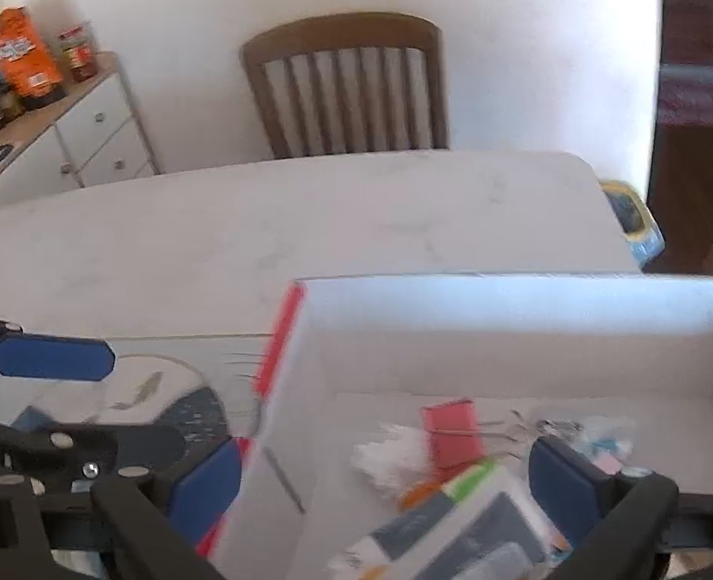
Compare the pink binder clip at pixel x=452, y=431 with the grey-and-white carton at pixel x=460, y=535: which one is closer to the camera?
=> The grey-and-white carton is closer.
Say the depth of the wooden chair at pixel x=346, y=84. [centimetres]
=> I'd say 122.6 centimetres.
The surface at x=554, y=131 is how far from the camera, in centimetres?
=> Around 125.7 centimetres.
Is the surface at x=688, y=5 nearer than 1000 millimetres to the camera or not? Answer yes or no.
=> no
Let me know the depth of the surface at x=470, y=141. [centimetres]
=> 131.4 centimetres, roughly.
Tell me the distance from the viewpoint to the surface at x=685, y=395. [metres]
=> 0.333 metres or so.
